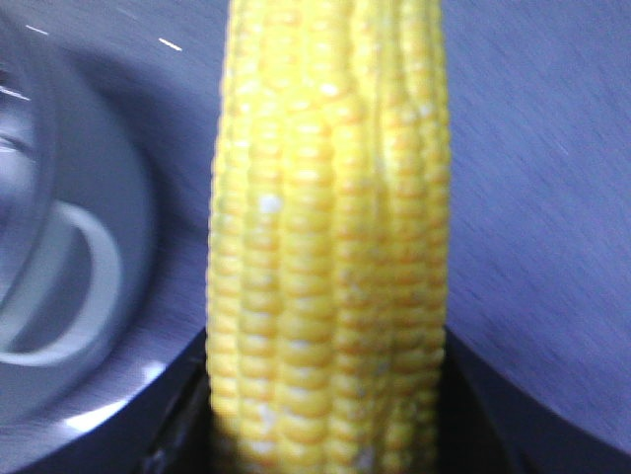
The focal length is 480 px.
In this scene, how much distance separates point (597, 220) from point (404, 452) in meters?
0.313

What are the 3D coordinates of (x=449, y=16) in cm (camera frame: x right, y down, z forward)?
(10.6, -16.3, 38.1)

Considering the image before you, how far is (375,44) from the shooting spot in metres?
0.081

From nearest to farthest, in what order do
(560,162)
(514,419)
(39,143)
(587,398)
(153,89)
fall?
(514,419)
(39,143)
(587,398)
(560,162)
(153,89)

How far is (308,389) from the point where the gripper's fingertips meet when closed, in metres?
0.041

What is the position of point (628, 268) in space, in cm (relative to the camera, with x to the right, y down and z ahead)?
(21.0, 2.8, 32.5)

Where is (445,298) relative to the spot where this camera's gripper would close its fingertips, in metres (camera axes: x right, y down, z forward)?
(0.022, -0.018, -0.025)

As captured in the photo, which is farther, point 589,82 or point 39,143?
point 589,82

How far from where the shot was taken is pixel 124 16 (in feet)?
1.278

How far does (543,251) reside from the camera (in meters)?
0.330

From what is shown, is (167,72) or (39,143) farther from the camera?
(167,72)

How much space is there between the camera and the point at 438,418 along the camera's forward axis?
0.074 meters

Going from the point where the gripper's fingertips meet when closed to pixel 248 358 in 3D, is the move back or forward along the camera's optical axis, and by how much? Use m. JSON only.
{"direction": "back", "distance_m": 0.037}

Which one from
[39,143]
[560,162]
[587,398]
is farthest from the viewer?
[560,162]

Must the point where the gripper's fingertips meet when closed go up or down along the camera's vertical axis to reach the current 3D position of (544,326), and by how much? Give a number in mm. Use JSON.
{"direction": "down", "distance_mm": 33}

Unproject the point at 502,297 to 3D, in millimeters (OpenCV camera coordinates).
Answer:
(125, 47, 322)

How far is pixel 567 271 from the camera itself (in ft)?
1.068

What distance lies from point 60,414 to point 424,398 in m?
0.303

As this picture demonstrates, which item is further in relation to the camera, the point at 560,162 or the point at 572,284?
the point at 560,162

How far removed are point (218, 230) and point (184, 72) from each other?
324 millimetres

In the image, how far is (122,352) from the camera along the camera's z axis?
1.048ft

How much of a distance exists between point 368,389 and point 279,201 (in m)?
0.034

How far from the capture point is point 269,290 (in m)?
0.079

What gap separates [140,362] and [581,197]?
318 millimetres

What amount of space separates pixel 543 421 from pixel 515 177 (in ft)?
0.982

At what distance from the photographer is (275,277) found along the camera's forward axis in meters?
0.078

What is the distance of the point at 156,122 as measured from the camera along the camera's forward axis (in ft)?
1.195
